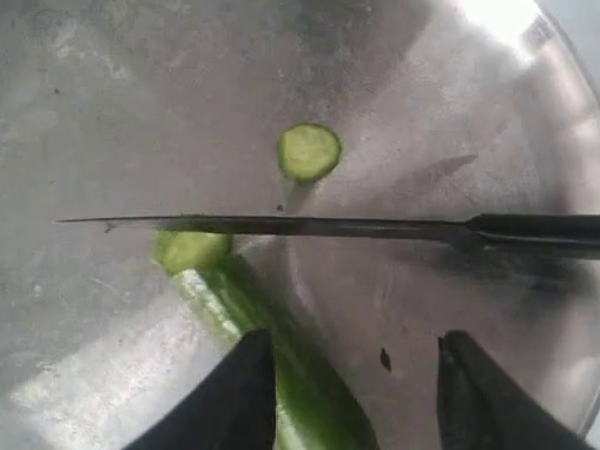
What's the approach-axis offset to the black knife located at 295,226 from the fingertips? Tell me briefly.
9 cm from the fingertips.

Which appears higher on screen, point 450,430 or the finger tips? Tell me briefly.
The finger tips are higher in the image.

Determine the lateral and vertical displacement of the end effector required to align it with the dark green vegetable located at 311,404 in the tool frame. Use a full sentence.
The move is 1 cm to the left and 4 cm down.

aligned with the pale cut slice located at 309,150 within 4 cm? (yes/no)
Yes.

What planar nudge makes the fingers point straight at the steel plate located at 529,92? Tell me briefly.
7 cm to the right and 4 cm up.

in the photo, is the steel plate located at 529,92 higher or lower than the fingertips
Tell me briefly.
The steel plate located at 529,92 is higher in the photo.

